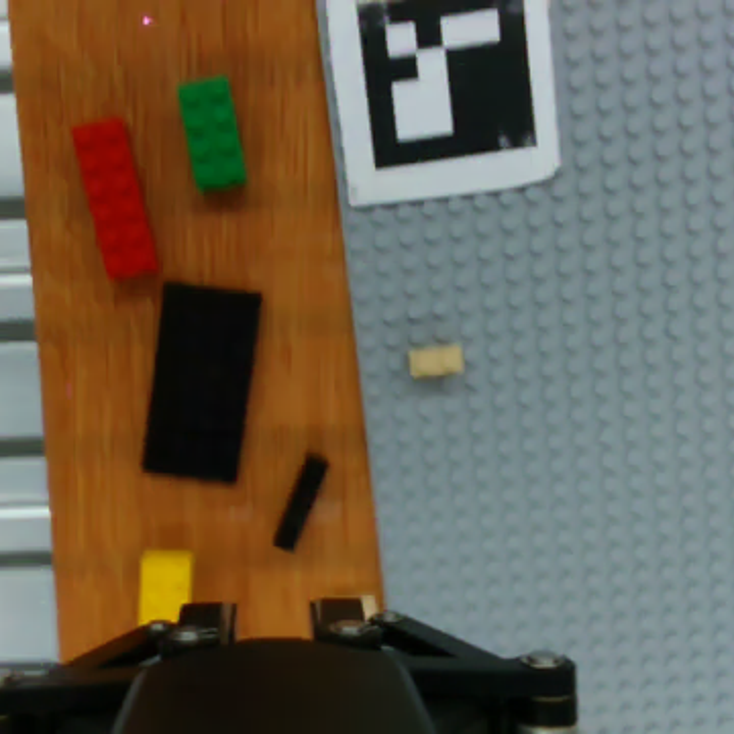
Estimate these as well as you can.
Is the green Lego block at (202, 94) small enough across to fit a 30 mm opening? Yes.
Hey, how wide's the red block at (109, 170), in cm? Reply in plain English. The real width of the red block at (109, 170) is roughly 1.6 cm.
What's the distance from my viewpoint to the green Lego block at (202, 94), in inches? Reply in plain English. The green Lego block at (202, 94) lies at roughly 11.1 in from the camera.
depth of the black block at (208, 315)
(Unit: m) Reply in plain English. Looking through the camera, the black block at (208, 315) is about 0.294 m away.
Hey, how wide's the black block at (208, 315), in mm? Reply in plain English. Edge to edge, the black block at (208, 315) spans 32 mm.
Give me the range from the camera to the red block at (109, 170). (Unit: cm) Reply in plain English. The z-distance from the camera to the red block at (109, 170) is 28.5 cm.
